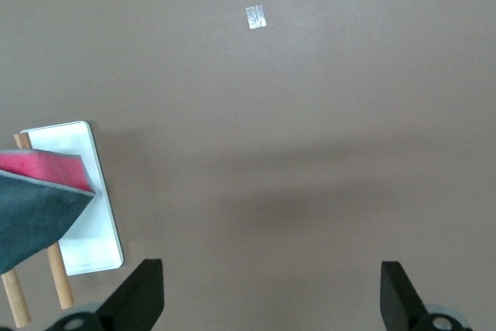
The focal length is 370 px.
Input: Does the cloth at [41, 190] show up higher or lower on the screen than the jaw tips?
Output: In the image, the cloth at [41, 190] appears higher than the jaw tips.
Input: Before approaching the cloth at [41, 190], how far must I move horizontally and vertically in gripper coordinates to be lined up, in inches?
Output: Shift 12.3 inches to the left and 1.7 inches down.
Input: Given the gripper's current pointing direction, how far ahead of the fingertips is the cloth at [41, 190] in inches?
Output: Close to 11.6 inches.
